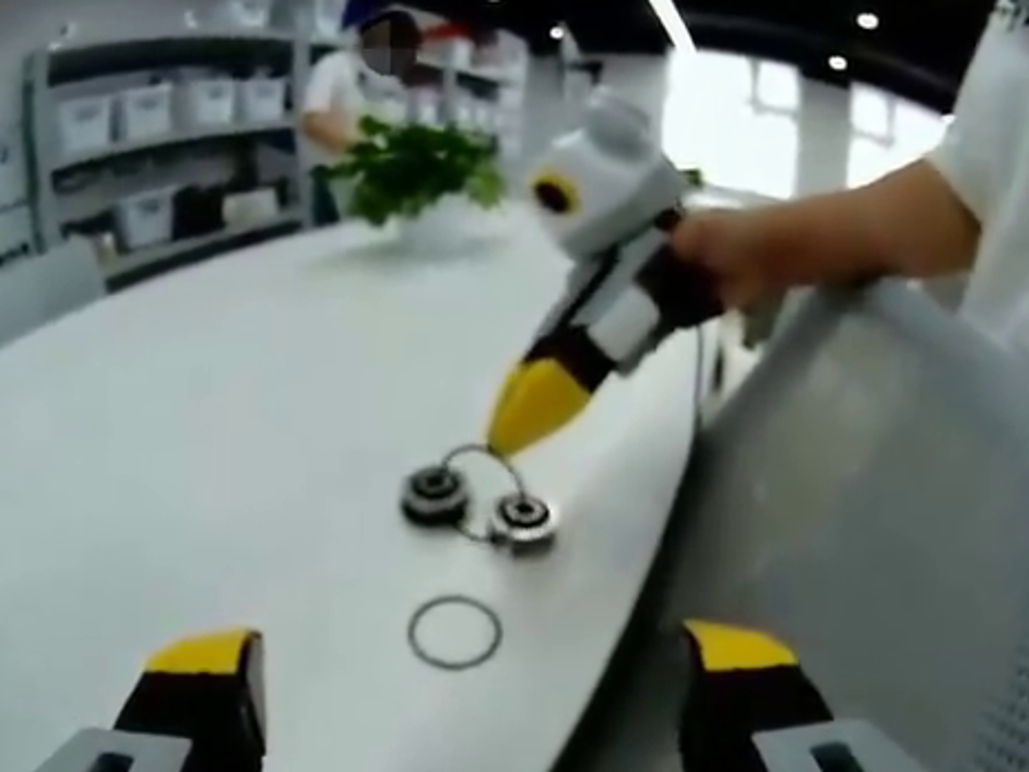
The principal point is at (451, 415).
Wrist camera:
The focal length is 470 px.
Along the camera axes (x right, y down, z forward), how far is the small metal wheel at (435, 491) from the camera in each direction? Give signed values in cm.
(-1.4, 4.5, 27.8)
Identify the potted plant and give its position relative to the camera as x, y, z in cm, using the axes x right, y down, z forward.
(-11.0, -47.0, 81.0)
